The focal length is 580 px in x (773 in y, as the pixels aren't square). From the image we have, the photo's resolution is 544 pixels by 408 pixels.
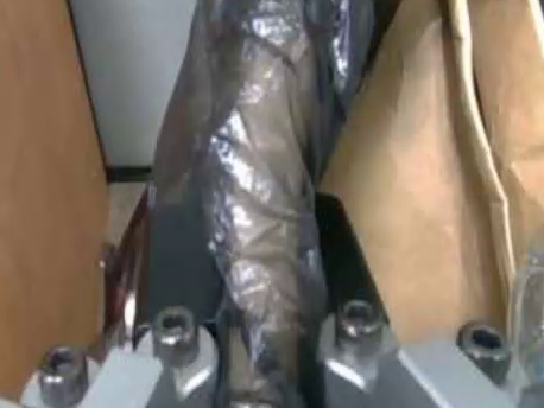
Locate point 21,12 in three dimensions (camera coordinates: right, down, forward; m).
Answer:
(-0.173, -0.100, 0.382)

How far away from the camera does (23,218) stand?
1.245ft

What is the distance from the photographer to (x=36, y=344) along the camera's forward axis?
15.83 inches

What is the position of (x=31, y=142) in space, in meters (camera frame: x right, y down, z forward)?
(-0.171, -0.033, 0.397)

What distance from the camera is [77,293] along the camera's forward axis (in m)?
0.509

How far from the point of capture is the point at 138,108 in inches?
21.08

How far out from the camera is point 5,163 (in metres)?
0.353

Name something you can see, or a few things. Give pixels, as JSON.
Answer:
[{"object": "brown paper bag", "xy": [465, 141]}]

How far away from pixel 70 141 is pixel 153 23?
4.23 inches

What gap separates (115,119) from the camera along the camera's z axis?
0.544 metres

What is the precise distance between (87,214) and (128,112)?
0.083 meters

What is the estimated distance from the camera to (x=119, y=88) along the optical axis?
0.518 meters

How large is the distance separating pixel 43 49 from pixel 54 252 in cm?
11.9

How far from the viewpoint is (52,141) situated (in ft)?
1.464
